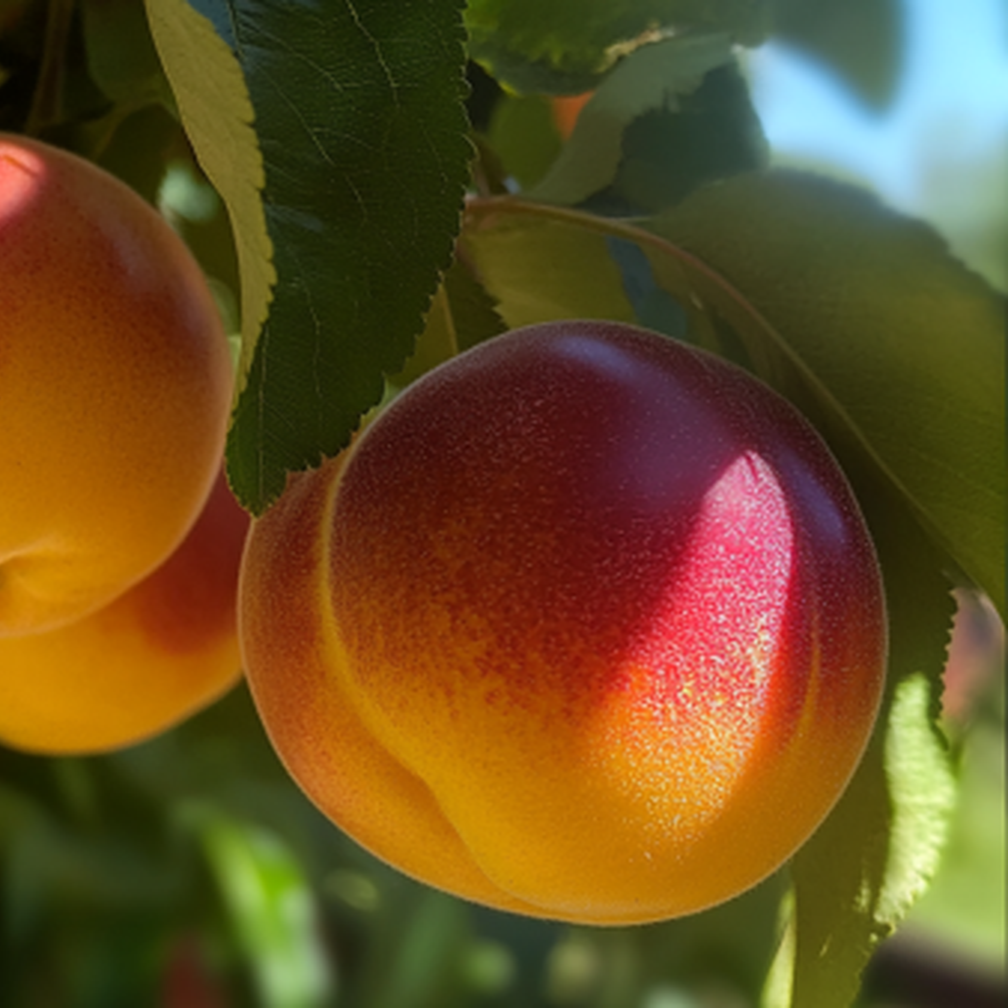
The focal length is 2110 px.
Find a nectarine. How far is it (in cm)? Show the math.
Pixel: (571, 627)
Edge pixels: (243, 621), (881, 633)
Size in pixels = √((881 - 243)² + (633 - 621)²) = 638 px
Actual size ≈ 6.6 cm
Depth = focal length × actual size / size in pixels = 2110 × 6.6 / 638 = 21.8 cm
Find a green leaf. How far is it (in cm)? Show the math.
Pixel: (627, 108)
Edge pixels: (544, 201), (708, 37)
Size in pixels = √((708 - 544)² + (201 - 37)²) = 232 px
Actual size ≈ 3.2 cm
Depth = focal length × actual size / size in pixels = 2110 × 3.2 / 232 = 29.1 cm
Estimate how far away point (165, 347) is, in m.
0.245
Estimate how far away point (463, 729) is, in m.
0.216
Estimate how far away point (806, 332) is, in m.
0.256
